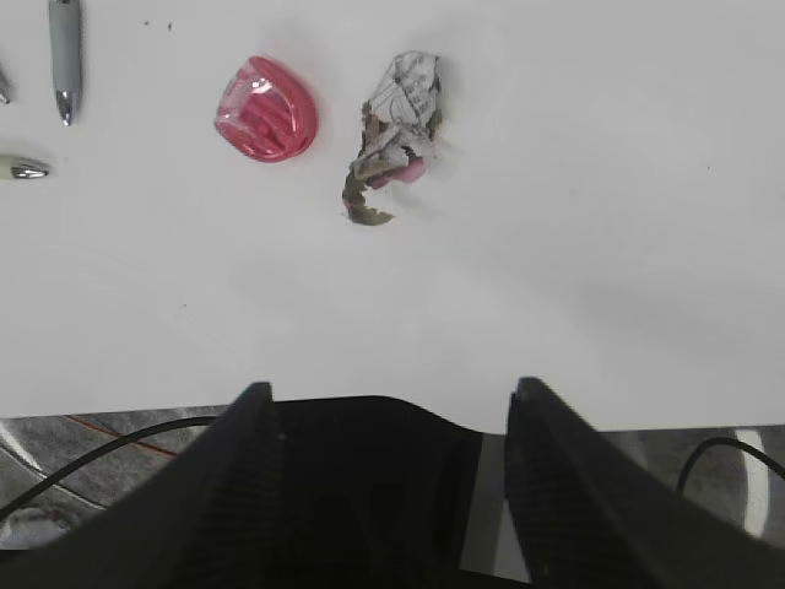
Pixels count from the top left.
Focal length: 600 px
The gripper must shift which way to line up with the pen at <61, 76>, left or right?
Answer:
Left
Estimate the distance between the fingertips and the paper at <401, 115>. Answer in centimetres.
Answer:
15cm
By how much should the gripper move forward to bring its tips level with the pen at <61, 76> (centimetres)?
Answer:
20cm
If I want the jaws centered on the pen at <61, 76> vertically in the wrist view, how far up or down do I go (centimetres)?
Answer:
Up by 4cm
